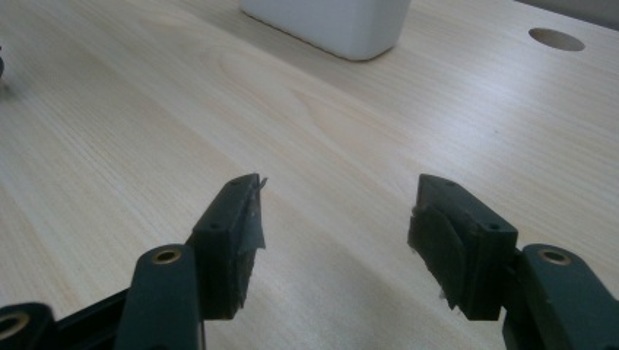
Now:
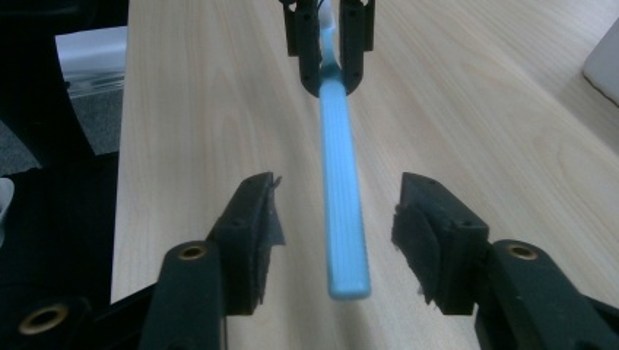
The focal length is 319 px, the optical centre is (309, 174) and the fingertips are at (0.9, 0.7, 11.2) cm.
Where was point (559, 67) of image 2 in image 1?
[223, 9]
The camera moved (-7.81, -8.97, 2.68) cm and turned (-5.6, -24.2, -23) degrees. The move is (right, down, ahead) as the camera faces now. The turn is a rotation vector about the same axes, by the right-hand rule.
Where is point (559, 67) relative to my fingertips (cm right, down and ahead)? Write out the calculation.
Same point in image 1: (223, 9)
Lens distortion: small
Without the rotation = (223, 9) rotated by (5.6, 24.2, 23) degrees = (440, -31)
Disparity in x = 440 - 559 = -119 px
Pixels from centre = 440 - 309 = 131 px
Depth = (focal length * move right - pixels from centre * move ahead) / disparity = (319 * (-7.81) - 131 * 2.68) / (-119) = (-2491.39 - 351.08) / (-119) = -2842.47 / (-119) = 23.9 cm
Right of the camera ~ 19.0 cm
Down from the camera ~ -8.1 cm
From the fingertips = (right, down, depth) - fingertips = (19.0, -8.1, 23.9) - (0.9, 0.7, 11.2) = (18.1, -8.8, 12.7) cm
Would the fingertips close on that exact spot? no
